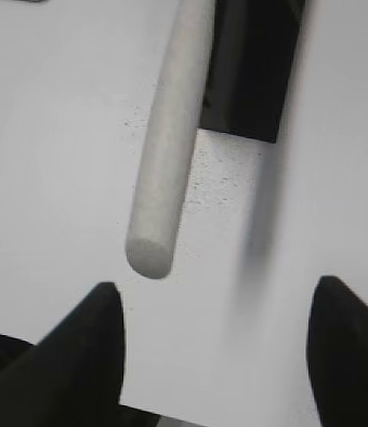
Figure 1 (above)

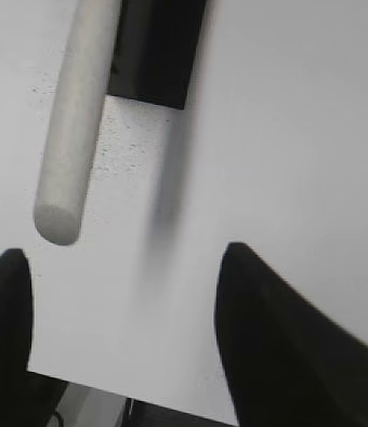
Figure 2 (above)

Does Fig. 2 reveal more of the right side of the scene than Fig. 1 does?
yes
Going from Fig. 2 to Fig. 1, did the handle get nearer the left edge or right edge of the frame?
right edge
